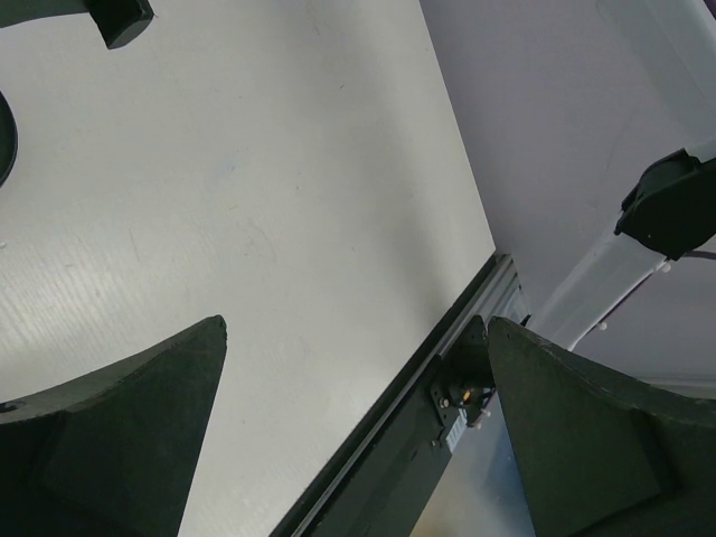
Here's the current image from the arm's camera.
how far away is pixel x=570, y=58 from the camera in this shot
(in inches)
It's roughly 26.3 in from the lens.
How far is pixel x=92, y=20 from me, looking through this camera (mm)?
The depth is 315 mm.
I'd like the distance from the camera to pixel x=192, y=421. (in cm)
12.0 cm.
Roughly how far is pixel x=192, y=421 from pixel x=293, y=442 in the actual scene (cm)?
About 31.8 cm, straight-line.
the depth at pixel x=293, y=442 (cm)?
It's 41.5 cm away.
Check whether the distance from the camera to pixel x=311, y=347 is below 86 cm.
yep
